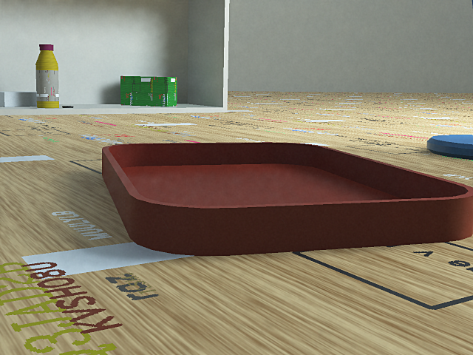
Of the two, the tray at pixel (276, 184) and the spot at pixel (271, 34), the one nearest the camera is the tray at pixel (276, 184).
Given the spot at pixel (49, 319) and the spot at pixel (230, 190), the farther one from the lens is the spot at pixel (230, 190).
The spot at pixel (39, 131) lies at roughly 0.95 metres from the camera.
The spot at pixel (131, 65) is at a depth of 1.62 metres.
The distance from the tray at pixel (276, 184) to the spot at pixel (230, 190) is 0.05 metres.
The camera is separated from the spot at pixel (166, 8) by 1.65 metres.
